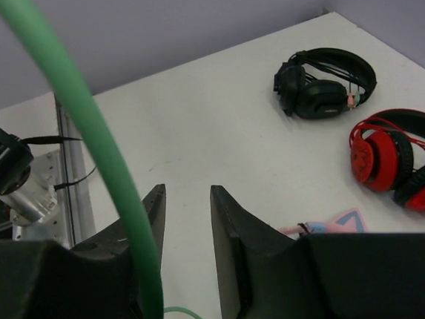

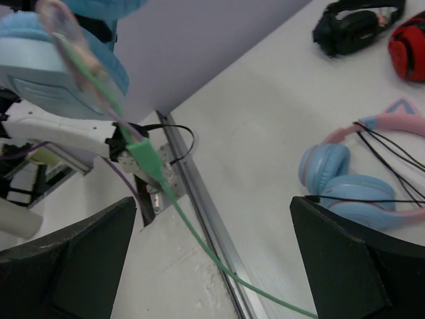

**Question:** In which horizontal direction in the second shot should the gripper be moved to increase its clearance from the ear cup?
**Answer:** left

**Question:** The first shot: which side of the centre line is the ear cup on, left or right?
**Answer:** right

